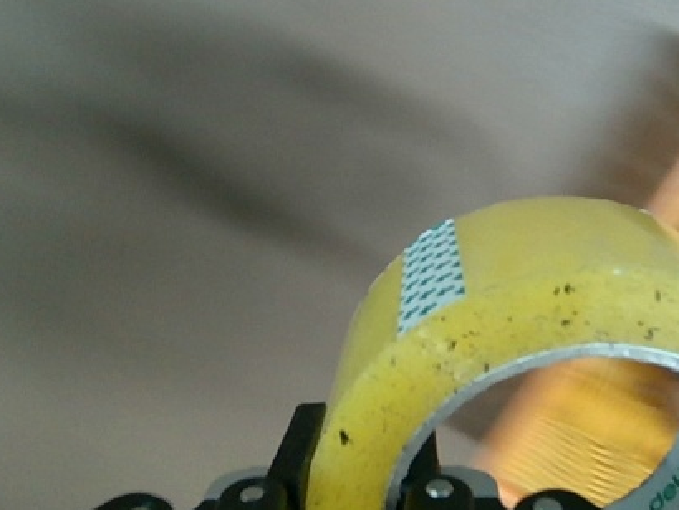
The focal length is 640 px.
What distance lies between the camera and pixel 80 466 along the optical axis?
0.494 meters

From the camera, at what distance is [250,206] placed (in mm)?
407

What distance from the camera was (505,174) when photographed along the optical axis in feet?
1.224

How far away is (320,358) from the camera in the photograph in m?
0.434

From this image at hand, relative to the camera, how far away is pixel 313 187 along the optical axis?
0.396 meters

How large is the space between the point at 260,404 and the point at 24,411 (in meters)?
0.172

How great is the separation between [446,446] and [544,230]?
345 millimetres

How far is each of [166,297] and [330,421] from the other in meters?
0.333

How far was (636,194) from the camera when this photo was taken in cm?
36.2

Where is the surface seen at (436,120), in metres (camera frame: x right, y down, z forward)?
(0.057, -0.080, 0.370)

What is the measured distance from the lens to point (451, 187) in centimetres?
38.2

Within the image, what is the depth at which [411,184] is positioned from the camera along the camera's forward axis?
1.264 feet

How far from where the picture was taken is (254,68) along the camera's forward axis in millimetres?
378

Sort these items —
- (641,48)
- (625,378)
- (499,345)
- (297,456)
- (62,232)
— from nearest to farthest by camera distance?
(499,345) < (297,456) < (641,48) < (625,378) < (62,232)

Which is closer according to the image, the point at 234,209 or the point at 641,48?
the point at 641,48

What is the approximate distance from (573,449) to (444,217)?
0.562 feet

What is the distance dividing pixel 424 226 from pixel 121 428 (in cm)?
26.1

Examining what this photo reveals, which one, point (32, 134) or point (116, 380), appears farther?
point (116, 380)

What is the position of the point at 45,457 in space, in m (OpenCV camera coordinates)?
(-0.210, 0.145, 0.496)

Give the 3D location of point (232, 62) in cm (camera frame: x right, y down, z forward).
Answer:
(-6.3, -11.4, 37.9)

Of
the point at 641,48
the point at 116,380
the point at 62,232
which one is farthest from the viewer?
the point at 116,380

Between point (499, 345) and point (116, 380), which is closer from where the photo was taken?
point (499, 345)

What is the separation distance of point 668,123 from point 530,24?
3.86 inches
